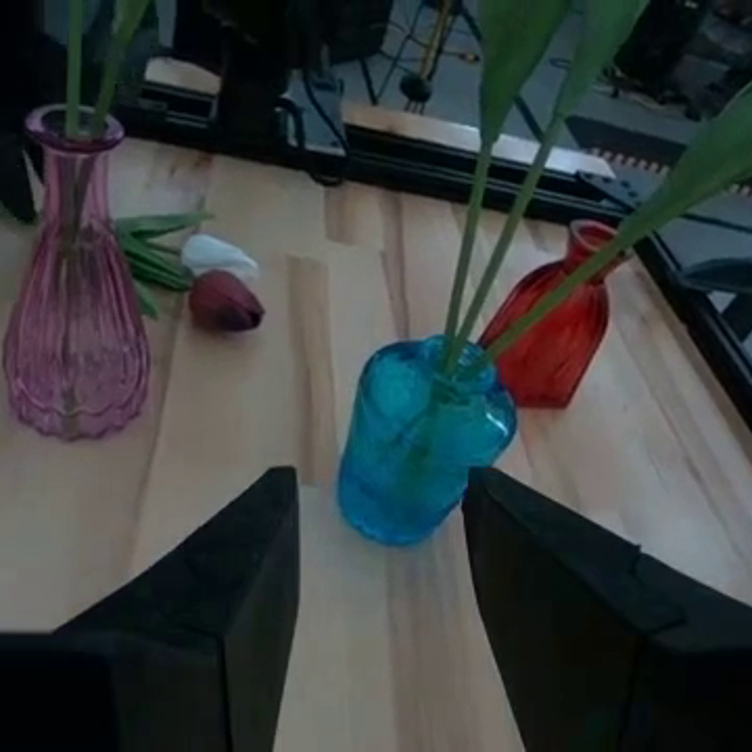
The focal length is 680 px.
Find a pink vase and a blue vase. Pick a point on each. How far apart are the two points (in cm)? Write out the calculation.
Pink vase: pixel (74, 347), depth ~ 29.7 cm
Blue vase: pixel (431, 420), depth ~ 27.2 cm
Offset in the image plane ~ 15.6 cm
Depth offset = 29.7 - 27.2 = 2.5 cm
Distance = sqrt(offset in the image plane**2 + depth offset**2) = sqrt(15.6**2 + 2.5**2) = 15.8 cm
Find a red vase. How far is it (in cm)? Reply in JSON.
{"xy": [548, 358], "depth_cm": 39.3}
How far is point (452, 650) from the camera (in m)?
0.29
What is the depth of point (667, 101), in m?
3.86
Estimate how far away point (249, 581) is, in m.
0.07
